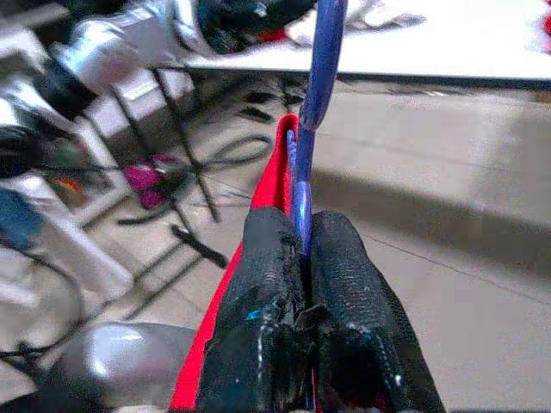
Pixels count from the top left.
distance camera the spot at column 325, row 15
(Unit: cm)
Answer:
Roughly 6.4cm from the viewpoint.
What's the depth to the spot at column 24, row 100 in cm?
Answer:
I'd estimate 32.3cm.
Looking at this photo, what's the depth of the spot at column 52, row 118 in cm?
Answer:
33.4cm.
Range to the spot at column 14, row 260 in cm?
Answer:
The depth is 93.1cm.
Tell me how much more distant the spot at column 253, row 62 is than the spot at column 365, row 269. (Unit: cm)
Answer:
Something like 70.1cm.
